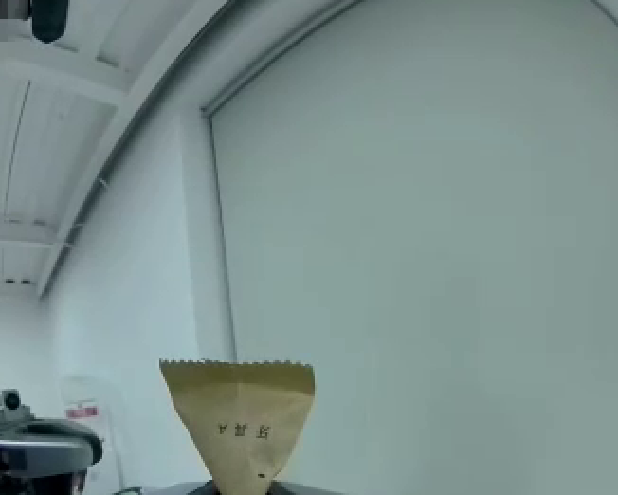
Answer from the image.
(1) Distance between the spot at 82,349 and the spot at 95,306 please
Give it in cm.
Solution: 49.2cm.
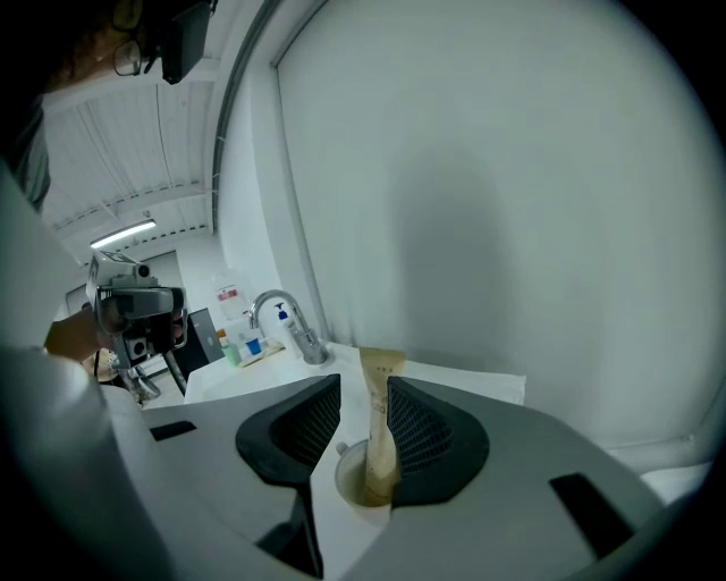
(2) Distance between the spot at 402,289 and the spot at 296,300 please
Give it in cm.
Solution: 46.7cm.
